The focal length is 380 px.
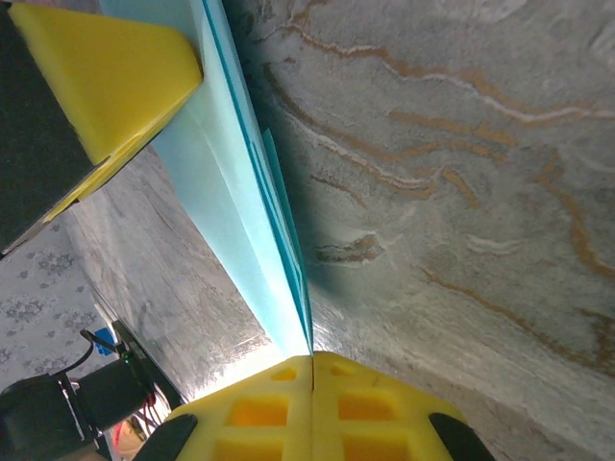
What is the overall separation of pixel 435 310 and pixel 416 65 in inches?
1.87

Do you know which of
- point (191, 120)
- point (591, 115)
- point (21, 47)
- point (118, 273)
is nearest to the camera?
point (591, 115)

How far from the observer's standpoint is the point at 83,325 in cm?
66.9

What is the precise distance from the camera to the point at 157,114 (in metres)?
0.097

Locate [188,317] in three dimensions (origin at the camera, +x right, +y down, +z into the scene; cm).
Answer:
(-7.2, 5.2, 22.6)

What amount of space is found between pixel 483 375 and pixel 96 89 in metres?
0.104

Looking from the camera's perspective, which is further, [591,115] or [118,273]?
[118,273]

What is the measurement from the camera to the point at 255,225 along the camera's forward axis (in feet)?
0.391

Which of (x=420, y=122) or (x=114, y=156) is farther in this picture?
(x=114, y=156)

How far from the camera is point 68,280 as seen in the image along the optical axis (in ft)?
2.094

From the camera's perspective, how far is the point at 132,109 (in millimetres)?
92

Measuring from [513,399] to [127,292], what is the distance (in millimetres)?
365

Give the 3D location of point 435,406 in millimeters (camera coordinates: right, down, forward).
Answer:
(22, 31, 65)

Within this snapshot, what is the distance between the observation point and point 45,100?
8.1 centimetres

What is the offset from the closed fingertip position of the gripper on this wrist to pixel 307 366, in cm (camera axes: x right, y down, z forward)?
(-0.1, -0.5, -1.0)

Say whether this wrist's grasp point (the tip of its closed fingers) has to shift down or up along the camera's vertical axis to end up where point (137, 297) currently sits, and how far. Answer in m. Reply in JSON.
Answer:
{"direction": "down", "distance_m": 0.023}

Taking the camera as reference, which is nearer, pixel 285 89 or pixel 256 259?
pixel 285 89

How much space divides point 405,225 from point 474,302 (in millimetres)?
19

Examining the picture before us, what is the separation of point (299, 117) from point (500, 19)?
0.048 metres

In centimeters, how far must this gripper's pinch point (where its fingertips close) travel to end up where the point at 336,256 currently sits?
3.0

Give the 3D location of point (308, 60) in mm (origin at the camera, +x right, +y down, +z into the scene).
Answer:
(0, -37, 81)

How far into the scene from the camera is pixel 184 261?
0.641 feet

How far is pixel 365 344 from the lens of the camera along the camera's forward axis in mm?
100

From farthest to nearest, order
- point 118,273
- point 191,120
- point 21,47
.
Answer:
point 118,273, point 191,120, point 21,47

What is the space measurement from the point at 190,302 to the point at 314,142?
0.154 meters

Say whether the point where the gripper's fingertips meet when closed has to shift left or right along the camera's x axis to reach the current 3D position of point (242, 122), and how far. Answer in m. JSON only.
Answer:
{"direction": "left", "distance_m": 0.019}

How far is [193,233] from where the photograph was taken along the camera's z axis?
0.559 ft
